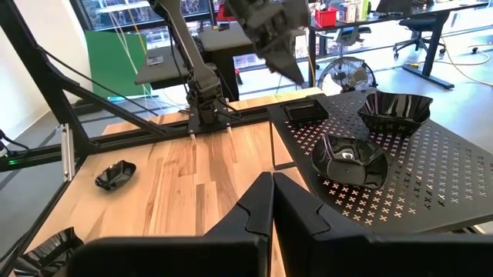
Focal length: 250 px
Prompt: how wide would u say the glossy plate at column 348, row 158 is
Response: ~0.086 m

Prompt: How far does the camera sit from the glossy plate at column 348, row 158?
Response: ~0.298 m

